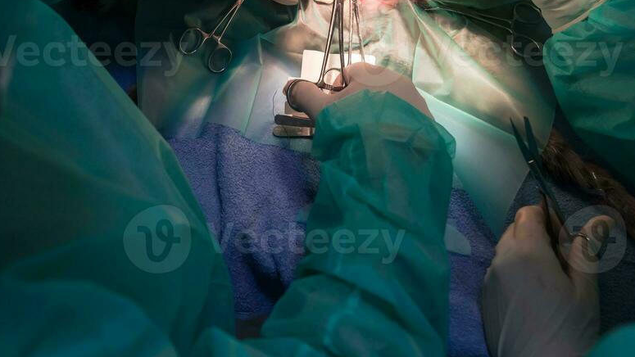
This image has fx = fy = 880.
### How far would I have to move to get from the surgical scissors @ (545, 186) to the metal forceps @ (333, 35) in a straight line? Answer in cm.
Around 21.3 cm.

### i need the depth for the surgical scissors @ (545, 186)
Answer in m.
It's 0.670 m away.

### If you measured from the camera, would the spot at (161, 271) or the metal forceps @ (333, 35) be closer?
The spot at (161, 271) is the nearer one.

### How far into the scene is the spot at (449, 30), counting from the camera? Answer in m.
0.777 m, roughly.

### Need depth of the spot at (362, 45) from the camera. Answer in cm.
The camera is 76.9 cm from the spot at (362, 45).

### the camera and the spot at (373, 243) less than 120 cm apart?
Yes

